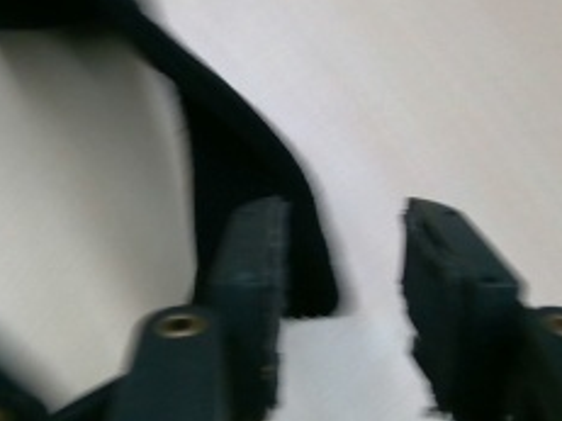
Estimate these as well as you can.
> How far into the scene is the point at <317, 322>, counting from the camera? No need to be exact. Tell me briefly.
Estimated at 19 cm.
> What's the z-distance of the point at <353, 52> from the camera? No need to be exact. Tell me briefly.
Depth: 24 cm.
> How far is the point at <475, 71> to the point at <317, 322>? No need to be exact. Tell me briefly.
About 15 cm.
